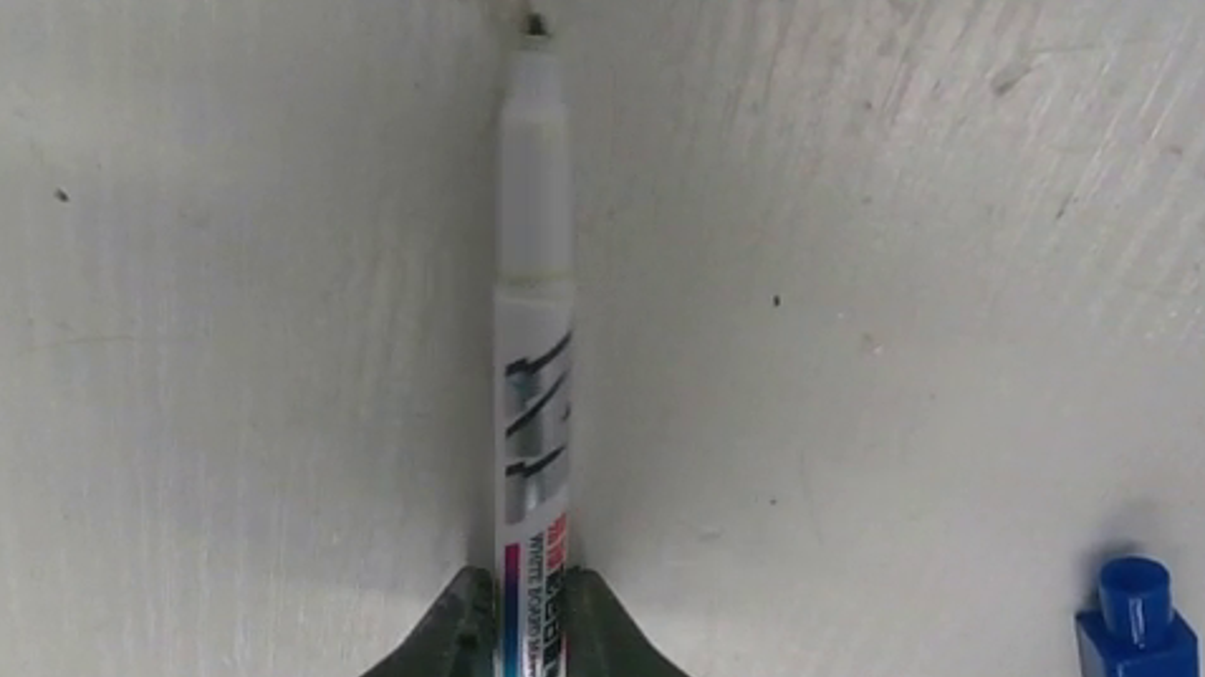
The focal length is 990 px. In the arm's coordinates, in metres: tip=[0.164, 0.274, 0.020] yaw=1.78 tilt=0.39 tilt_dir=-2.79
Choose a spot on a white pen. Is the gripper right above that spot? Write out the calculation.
White pen: at (531, 334)
Spot straight below the gripper: (529, 590)
Gap right in the picture ≈ 0.000 m
Gap up in the picture ≈ 0.042 m
Picture right, in the arm's axes = (cos(yaw), sin(yaw)) = (cos(1.78), sin(1.78)) = (-0.208, 0.978)
Picture up, in the arm's axes = (-sin(yaw), cos(yaw)) = (-0.978, -0.208)
Move = gap right × picture right + gap up × picture up = 0.000 × (-0.208, 0.978) + 0.042 × (-0.978, -0.208) = (-0.041, -0.009) m
New position = tip + move = (0.164, 0.274) + (-0.041, -0.009) = (0.123, 0.265) m
Distance to move = √((-0.041)² + (-0.009)²) = 0.042 m
Lined up (within 0.02 m)? 0.042 ≥ 0.02, so no
